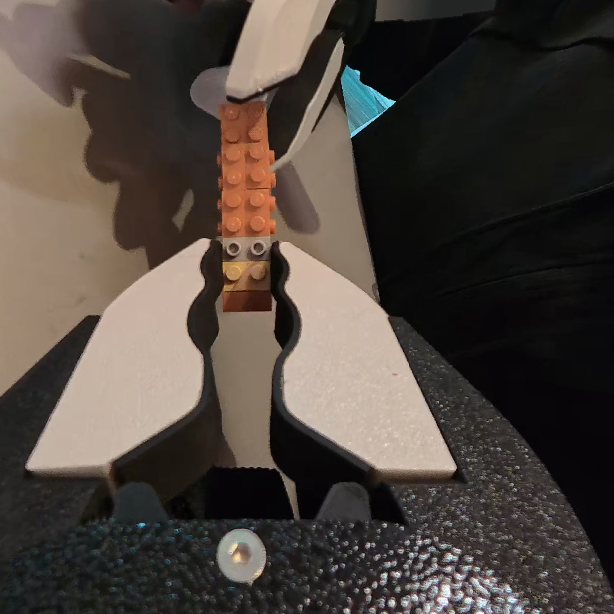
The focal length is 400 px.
Of pixel (581, 273) and pixel (288, 128), is the latter farther from the camera? Answer in JSON. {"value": false}
does pixel (327, 72) sit closer to the lens than pixel (77, 239) does
Answer in JSON. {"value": false}
Give me the range from the camera to pixel (495, 367). (in inches) A rough figure will do. Answer in JSON. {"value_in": 10}
Of the two, pixel (179, 351) and pixel (198, 267), which one is farther back? Answer in JSON. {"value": "pixel (198, 267)"}
What distance separates pixel (288, 128) from pixel (495, 367)? (in inches) A rough figure will do. Answer in JSON. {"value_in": 7}
how far is pixel (581, 273) from pixel (327, 72) in real life
(in inches) A rough figure will do. Answer in JSON. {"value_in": 7}
